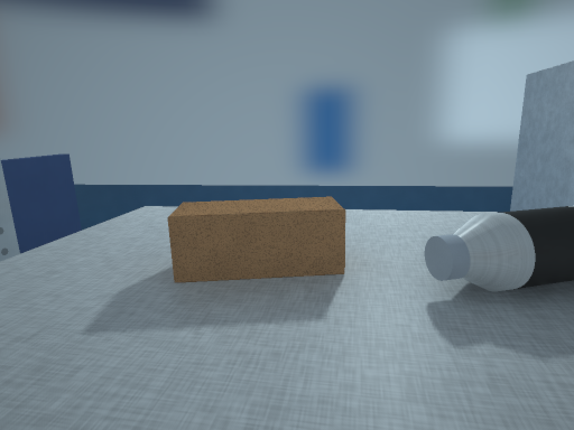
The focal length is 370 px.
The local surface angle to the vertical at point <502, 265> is 1 degree.
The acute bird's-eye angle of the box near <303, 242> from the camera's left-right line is 4 degrees.
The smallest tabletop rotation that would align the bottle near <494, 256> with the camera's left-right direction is 13 degrees.
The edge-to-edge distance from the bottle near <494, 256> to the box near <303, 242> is 58 mm.
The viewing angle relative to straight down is 76 degrees.
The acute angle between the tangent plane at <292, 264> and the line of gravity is 0 degrees.
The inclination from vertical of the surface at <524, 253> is 16 degrees.
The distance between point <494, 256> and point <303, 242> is 129 mm.
